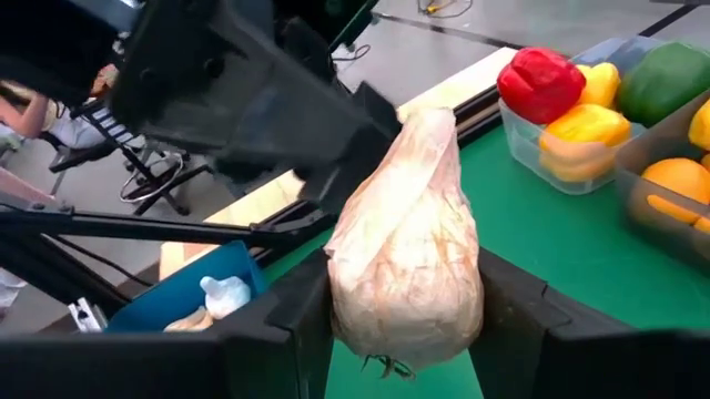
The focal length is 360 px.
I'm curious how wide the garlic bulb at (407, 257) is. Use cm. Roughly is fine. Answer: ~4 cm.
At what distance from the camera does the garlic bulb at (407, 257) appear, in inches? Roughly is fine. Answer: ~3 in.
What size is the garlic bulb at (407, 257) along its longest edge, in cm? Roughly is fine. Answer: ~6 cm.
